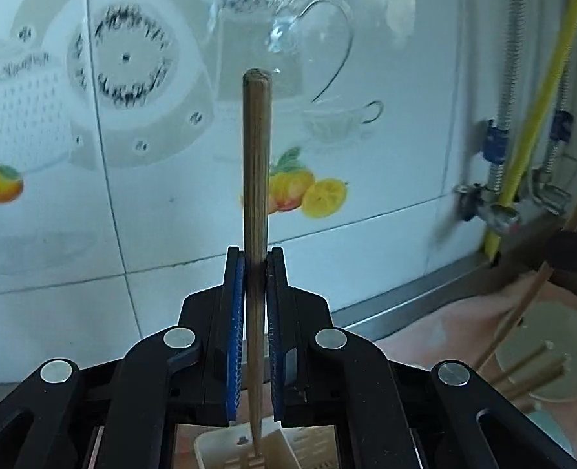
I'd like to know which is nearer the camera: point 294,246 or point 61,241.
Point 61,241
Estimate the real-world distance between point 410,16 and point 335,364. Report lengths in cm.
31.4 cm
Please tell me the depth of point 410,16 as seen from the camera. Report lengths in cm.
29.3 cm
